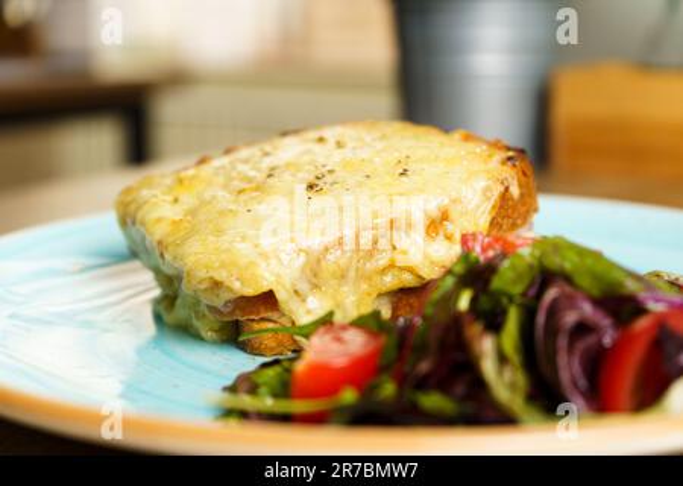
Operator: What's the as-the-crow-flies distance from the cherry tomato slice at pixel <337, 362> to the arugula leaf at pixel <568, 268>, in inches? Format: JSON
Robot: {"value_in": 2.6}
Operator: From where the camera stands, is the cherry tomato slice at pixel <337, 362> or the golden cheese crust at pixel <327, 216> closer? Format: JSON
Robot: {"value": "cherry tomato slice"}
Operator: Guess the length of the golden cheese crust at pixel <327, 216>. In inches, please. Format: JSON
Robot: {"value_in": 5.0}
Operator: please estimate depth for the arugula leaf at pixel <568, 268>
In inches, please. Format: JSON
Robot: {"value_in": 15.7}
